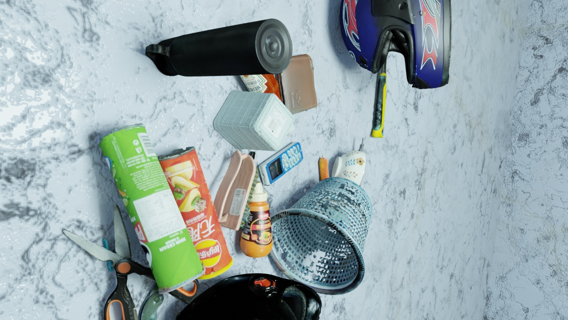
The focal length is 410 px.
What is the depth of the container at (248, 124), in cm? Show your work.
Opposite edges: (213, 120), (294, 120)
Physical size across the view ≈ 15.0 cm
Apparent size = 294 − 213 = 81 px
Distance from the camera = focal length × physical size ÷ apparent size = 410 × 15.0 ÷ 81 = 75.9 cm
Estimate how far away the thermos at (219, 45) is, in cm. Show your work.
Opposite edges: (145, 51), (292, 46)
Physical size across the view ≈ 20.9 cm
Apparent size = √((292 − 145)² + (51 − 46)²) = 147 px
Distance from the camera = focal length × physical size ÷ apparent size = 410 × 20.9 ÷ 147 = 58.3 cm
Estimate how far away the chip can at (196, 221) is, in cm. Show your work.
Opposite edges: (175, 150), (218, 275)
Physical size across the view ≈ 22.1 cm
Apparent size = √((218 − 175)² + (275 − 150)²) = 132 px
Distance from the camera = focal length × physical size ÷ apparent size = 410 × 22.1 ÷ 132 = 68.6 cm
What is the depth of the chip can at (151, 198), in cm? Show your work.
Opposite edges: (118, 129), (183, 286)
Physical size across the view ≈ 24.5 cm
Apparent size = √((183 − 118)² + (286 − 129)²) = 170 px
Distance from the camera = focal length × physical size ÷ apparent size = 410 × 24.5 ÷ 170 = 59.1 cm
